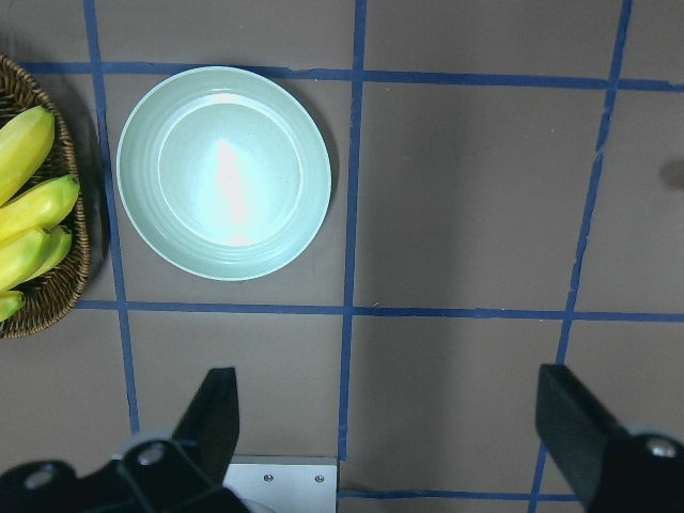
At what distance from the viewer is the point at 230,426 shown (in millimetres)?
135

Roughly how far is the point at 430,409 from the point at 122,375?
13.63 inches

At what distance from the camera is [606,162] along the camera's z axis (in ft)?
1.60

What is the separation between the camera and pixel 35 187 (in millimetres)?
427

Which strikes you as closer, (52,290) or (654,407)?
(52,290)

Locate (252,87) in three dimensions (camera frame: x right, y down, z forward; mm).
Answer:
(-87, -148, 442)

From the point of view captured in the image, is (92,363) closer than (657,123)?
No

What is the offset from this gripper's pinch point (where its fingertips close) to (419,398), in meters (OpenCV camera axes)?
(0.067, 0.124, 0.408)

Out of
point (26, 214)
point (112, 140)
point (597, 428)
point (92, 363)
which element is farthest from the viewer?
point (92, 363)

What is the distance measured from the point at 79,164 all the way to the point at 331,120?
245mm

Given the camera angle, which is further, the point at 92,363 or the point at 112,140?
the point at 92,363

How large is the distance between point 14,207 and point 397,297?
1.192 feet

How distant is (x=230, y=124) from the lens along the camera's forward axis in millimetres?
461

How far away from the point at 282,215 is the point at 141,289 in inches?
6.73

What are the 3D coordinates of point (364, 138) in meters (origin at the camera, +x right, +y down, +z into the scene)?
(0.014, -0.111, 0.476)

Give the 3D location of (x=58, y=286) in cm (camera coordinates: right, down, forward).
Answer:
(-28.9, 3.2, 49.3)

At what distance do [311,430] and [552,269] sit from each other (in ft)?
1.05

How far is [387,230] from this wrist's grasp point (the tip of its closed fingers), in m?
0.35

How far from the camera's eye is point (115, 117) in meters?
0.47

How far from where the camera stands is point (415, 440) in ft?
1.92

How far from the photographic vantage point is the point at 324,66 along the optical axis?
1.494 ft

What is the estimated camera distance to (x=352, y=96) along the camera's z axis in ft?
1.52

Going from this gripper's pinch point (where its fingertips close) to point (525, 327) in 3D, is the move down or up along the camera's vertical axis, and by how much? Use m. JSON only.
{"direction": "down", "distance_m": 0.040}

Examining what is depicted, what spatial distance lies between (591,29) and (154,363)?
54.9 centimetres

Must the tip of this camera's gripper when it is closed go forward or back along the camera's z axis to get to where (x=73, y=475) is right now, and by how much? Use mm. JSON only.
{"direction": "back", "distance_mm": 63}

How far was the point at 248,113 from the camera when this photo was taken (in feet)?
1.50

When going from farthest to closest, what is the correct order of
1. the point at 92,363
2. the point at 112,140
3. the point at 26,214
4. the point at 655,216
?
the point at 92,363, the point at 655,216, the point at 112,140, the point at 26,214
